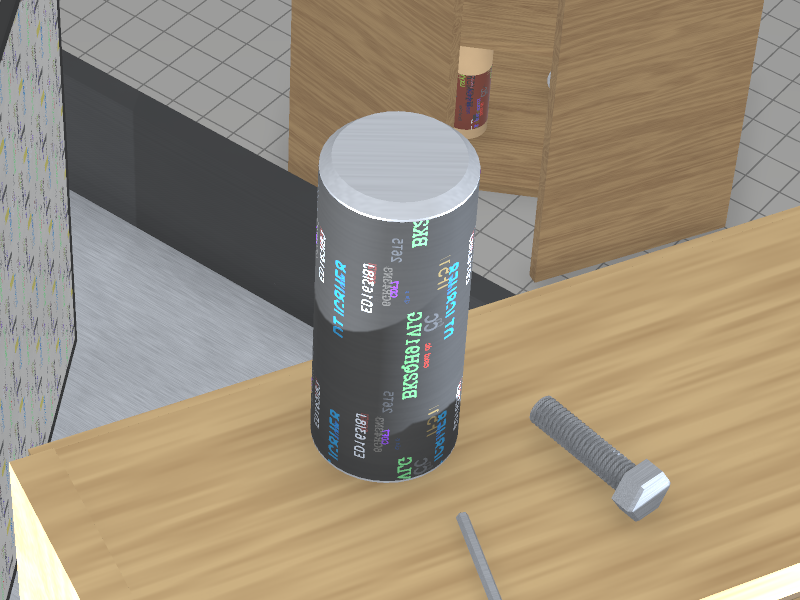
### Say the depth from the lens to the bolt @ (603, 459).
Roughly 3.2 feet from the viewpoint.

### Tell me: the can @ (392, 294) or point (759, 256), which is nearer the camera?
The nearer one is the can @ (392, 294).

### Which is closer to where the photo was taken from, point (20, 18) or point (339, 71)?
Point (20, 18), by the look of it.

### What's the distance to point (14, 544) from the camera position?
I'd estimate 5.4 feet.

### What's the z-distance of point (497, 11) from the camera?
Looks like 10.5 feet.

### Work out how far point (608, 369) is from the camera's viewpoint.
Looks like 3.4 feet.

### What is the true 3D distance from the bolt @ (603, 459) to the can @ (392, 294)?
It's about 0.4 feet.

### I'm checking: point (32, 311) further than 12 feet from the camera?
no

